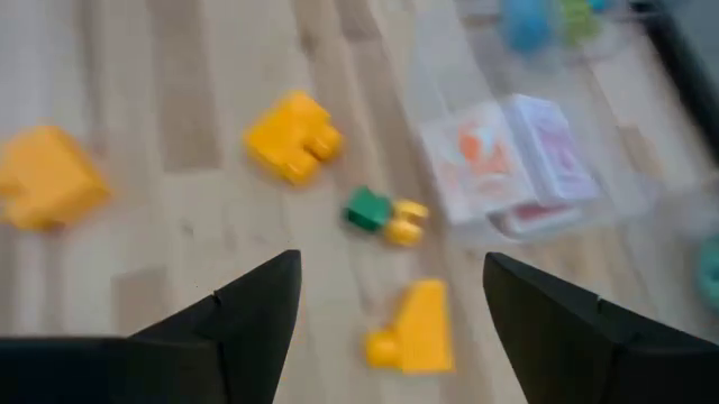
In the wrist camera, up or down from the end effector centerline, how far is the small yellow plastic brick at 412,328, in cm? Answer: 11.8 centimeters down
Tell me the sideways offset of the small yellow plastic brick at 412,328 relative to the end effector. Give it in cm. Answer: 2.7 centimeters right
By how much should the gripper move forward to bring its tips level with the small yellow plastic brick at 412,328, in cm? Answer: 11.5 centimeters
